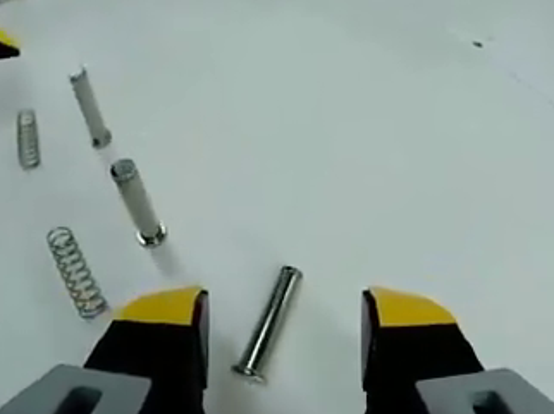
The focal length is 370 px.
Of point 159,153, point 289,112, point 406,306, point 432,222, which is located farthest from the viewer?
point 289,112

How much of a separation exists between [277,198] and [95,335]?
127 millimetres

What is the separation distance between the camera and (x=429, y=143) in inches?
9.56

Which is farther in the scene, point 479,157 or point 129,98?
point 129,98

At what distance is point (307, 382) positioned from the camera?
6.04 inches

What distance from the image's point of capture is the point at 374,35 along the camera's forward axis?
332mm

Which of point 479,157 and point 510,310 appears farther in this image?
point 479,157

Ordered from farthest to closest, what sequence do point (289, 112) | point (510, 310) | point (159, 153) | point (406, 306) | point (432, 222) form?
1. point (289, 112)
2. point (159, 153)
3. point (432, 222)
4. point (510, 310)
5. point (406, 306)

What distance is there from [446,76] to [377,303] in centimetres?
27.5

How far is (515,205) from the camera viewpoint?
212 mm

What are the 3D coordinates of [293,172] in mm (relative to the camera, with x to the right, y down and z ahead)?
(10, -21, 224)

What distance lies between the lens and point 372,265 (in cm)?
18.9

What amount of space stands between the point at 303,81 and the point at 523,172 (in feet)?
0.625

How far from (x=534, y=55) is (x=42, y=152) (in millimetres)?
521

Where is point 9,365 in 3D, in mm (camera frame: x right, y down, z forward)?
(-136, 92, 140)

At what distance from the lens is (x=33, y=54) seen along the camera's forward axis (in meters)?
0.297

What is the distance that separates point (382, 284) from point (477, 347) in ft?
0.210

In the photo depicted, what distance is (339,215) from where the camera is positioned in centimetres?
20.7

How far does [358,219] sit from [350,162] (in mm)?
43

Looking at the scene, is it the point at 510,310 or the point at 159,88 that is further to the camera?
the point at 159,88

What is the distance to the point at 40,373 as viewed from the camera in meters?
0.142

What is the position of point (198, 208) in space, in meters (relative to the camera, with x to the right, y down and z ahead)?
(-0.044, 0.002, 0.206)

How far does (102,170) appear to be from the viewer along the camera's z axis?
0.217 metres
